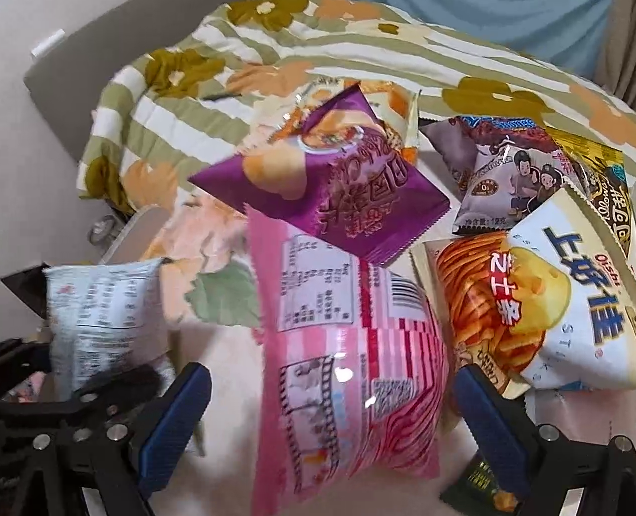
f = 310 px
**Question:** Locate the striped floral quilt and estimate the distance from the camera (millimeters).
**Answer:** (279, 45), 771 mm

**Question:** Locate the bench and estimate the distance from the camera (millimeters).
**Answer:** I can't spot any bench.

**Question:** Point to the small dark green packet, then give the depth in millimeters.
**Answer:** (479, 490), 97 mm

